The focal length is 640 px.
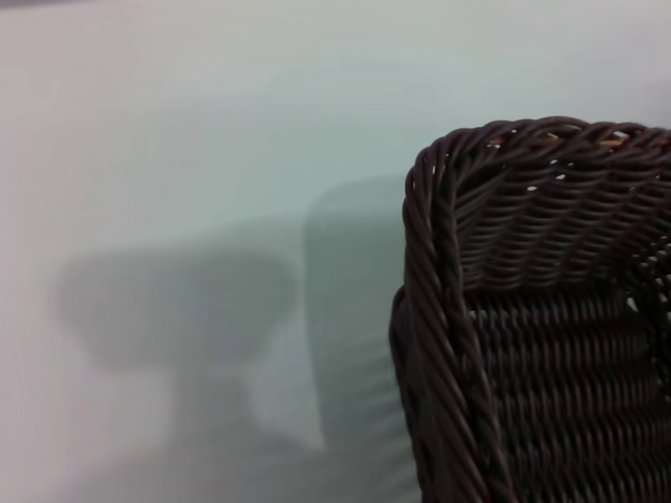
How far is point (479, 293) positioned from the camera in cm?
31.8

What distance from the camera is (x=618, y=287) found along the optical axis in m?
0.337

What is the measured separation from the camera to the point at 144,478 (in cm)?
25.8
